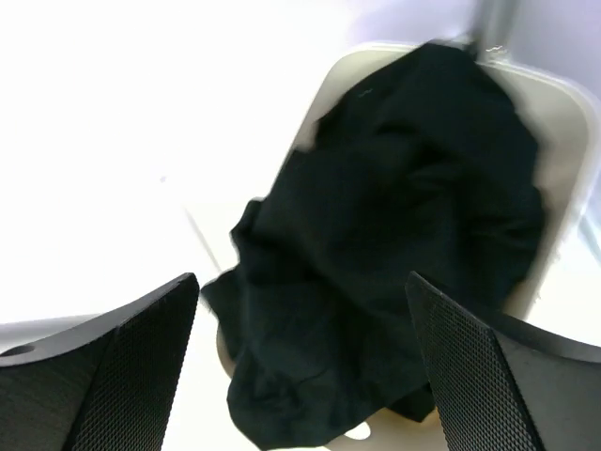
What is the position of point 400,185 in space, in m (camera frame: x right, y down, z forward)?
(0.066, -0.030, 0.252)

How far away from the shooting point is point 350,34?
34.5 cm

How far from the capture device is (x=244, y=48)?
32.6 centimetres

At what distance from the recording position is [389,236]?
0.818 feet

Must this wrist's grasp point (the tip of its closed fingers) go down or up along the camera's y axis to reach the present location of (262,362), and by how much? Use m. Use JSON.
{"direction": "down", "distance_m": 0.070}

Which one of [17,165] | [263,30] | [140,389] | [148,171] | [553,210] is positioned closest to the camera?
[140,389]

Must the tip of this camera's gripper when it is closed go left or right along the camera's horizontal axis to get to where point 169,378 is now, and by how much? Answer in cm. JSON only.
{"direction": "left", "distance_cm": 4.1}

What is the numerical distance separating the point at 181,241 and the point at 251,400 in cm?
24.8

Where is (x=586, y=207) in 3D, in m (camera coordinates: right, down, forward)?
(0.255, -0.020, 0.328)

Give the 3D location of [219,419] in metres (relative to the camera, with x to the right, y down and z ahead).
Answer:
(-0.097, 0.216, 0.416)

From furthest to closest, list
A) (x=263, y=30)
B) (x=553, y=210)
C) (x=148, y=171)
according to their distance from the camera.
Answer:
1. (x=148, y=171)
2. (x=263, y=30)
3. (x=553, y=210)

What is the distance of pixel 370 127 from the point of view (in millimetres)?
268

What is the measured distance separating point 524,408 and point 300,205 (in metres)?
0.199

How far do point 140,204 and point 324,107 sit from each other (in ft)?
1.010

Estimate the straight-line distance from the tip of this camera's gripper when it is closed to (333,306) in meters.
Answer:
0.114

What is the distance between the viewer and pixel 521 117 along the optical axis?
25.4cm

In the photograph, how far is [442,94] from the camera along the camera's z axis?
0.813 ft

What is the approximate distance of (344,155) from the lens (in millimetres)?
263

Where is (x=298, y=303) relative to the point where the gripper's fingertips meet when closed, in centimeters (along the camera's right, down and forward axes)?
(-0.2, 3.1, 10.1)

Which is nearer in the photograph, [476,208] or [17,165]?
[476,208]

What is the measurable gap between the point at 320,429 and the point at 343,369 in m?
0.047

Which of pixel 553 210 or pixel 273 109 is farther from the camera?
pixel 273 109

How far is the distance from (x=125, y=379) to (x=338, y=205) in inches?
7.25

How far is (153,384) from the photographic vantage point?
0.104m

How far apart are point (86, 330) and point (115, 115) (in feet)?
1.071

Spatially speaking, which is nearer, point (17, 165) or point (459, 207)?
point (459, 207)

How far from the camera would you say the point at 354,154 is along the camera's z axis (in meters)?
0.260
